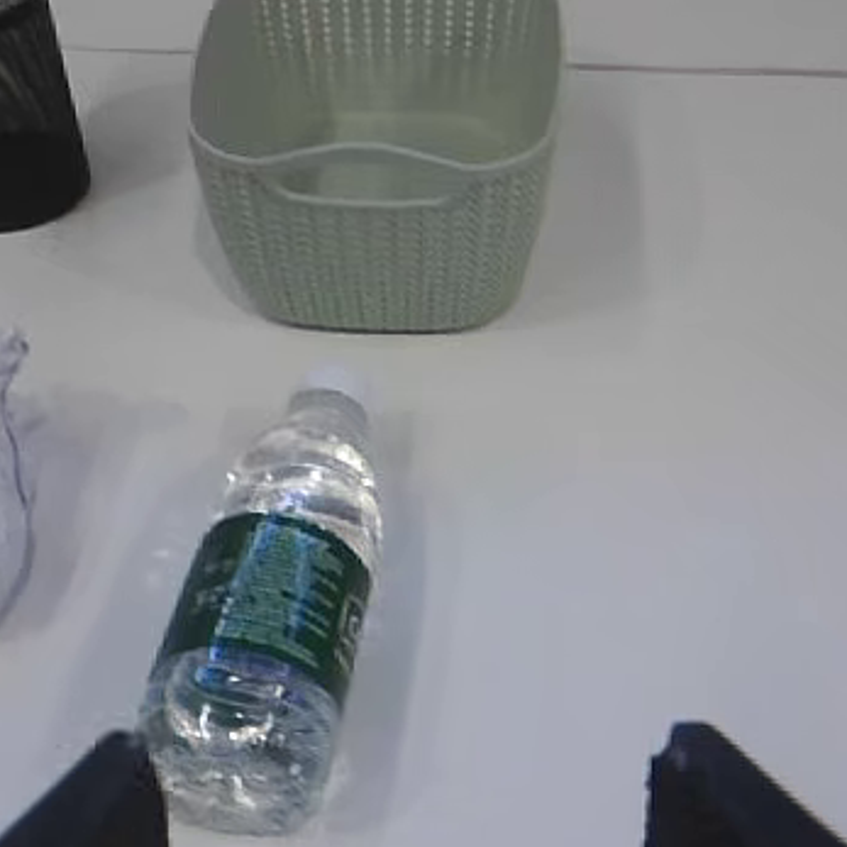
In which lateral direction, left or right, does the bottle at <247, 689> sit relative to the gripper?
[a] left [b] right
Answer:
[a] left
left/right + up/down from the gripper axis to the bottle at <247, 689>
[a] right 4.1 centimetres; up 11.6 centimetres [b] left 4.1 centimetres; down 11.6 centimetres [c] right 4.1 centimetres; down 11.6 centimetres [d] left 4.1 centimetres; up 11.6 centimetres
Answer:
[b] left 4.1 centimetres; down 11.6 centimetres
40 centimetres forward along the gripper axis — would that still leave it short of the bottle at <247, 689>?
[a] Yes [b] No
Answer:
[b] No
